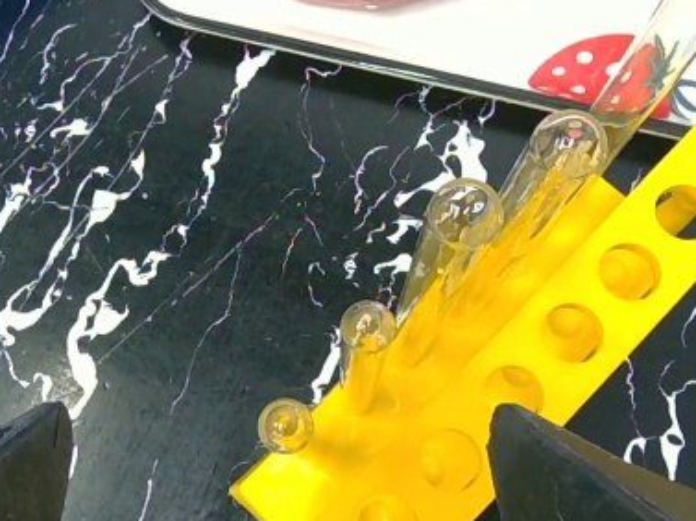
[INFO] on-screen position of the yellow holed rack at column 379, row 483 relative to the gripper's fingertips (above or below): Below.
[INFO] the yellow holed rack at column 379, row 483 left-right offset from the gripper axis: 3.4 cm to the right.
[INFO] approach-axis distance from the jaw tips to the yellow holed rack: 3.8 cm.
